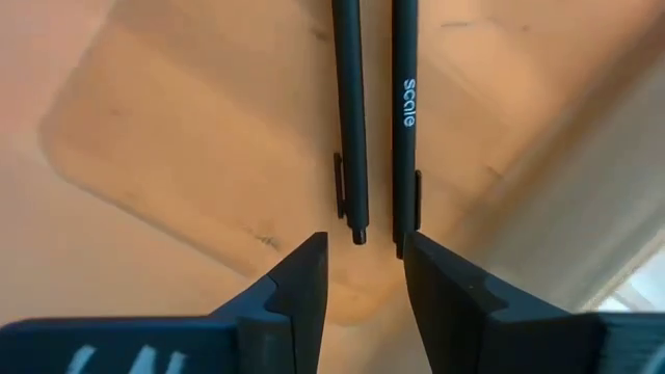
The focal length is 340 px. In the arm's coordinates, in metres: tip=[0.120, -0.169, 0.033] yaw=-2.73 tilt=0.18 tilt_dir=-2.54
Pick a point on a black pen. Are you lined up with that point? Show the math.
Black pen: at (351, 161)
Where the gripper would land: (345, 199)
Error right in the image ~ 0.002 m
Error up in the image ~ 0.017 m
Image right, in the arm's axes = (cos(yaw), sin(yaw)) = (cos(-2.73), sin(-2.73)) = (-0.916, -0.400)
Image up, in the arm's axes = (-sin(yaw), cos(yaw)) = (0.400, -0.916)
Move = error right * image right + error up * image up = 0.002 * (-0.916, -0.400) + 0.017 * (0.400, -0.916) = (0.005, -0.016) m
New position = tip + move = (0.120, -0.169) + (0.005, -0.016) = (0.125, -0.185) m
Length of the move = sqrt(0.005**2 + (-0.016)**2) = 0.017 m
Lined up (within 0.02 m)? 0.017 < 0.02, so yes
